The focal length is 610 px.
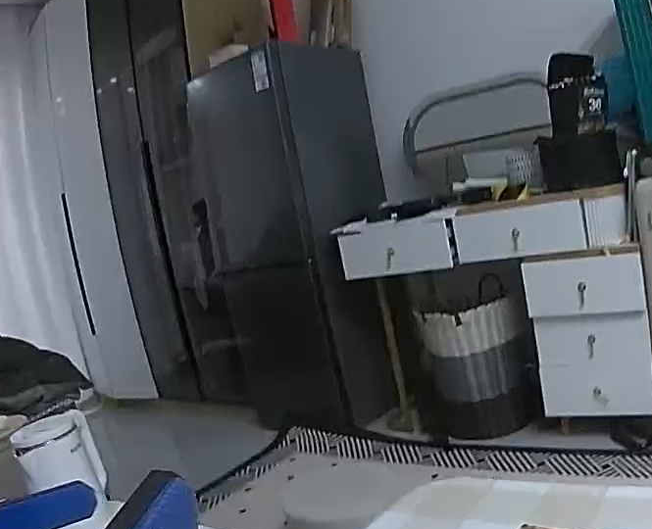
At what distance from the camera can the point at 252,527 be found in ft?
5.63

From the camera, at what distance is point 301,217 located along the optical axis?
2.22 metres

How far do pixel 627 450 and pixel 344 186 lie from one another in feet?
4.72

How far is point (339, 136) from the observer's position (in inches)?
94.34

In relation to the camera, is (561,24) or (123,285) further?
(123,285)

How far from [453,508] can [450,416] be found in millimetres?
1341

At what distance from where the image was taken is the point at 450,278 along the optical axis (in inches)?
84.43

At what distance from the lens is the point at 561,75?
5.343 ft

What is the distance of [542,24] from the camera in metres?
2.06

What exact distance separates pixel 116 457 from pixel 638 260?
2.39 metres

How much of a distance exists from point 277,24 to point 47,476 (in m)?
2.14

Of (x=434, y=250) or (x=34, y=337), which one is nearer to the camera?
(x=434, y=250)

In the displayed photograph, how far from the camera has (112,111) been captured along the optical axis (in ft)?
9.95

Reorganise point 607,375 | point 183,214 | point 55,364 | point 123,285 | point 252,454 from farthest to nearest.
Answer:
point 123,285, point 183,214, point 252,454, point 55,364, point 607,375

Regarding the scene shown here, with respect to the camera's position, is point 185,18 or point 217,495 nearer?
point 217,495

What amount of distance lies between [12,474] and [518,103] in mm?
2002

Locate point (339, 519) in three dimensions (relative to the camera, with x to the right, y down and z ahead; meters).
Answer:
(0.017, 0.584, 1.304)

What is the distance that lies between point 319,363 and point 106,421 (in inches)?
65.66

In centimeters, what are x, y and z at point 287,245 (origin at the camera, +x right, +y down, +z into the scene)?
(-14.6, -7.3, 229.0)

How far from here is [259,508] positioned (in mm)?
1832

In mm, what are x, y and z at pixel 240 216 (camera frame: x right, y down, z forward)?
(-351, -195, 2451)

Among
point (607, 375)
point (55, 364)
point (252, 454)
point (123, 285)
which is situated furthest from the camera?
point (123, 285)

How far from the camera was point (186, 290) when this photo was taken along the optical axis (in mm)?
2873
